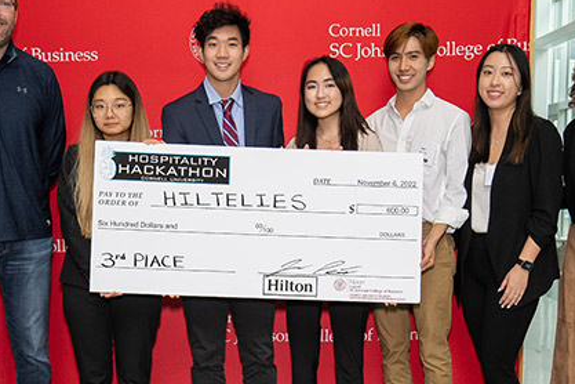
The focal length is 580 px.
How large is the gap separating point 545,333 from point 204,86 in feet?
12.6

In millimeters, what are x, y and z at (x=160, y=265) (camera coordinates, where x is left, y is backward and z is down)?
(492, -2259, 286)

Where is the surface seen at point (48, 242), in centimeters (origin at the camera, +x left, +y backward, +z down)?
(99, -244, 21)

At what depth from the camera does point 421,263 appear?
2.27 meters

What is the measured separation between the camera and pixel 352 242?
224 cm

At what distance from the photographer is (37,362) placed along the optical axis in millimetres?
2420

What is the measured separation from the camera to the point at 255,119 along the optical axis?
2427mm

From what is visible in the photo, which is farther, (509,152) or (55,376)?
(55,376)

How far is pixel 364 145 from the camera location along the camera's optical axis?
233cm

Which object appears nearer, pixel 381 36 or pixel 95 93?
pixel 95 93

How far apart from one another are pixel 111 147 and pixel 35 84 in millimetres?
483

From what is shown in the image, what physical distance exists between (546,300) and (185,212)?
5.13 metres

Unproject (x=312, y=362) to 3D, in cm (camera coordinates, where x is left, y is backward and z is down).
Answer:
(-10, -236, 70)

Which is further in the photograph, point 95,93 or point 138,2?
point 138,2

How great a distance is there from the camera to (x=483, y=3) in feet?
8.65

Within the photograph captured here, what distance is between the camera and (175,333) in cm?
278

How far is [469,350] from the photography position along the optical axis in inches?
107

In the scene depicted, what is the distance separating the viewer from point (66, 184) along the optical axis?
7.45 feet

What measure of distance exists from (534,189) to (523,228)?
151mm

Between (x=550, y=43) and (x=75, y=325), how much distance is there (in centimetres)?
1202

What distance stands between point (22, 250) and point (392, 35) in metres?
1.73
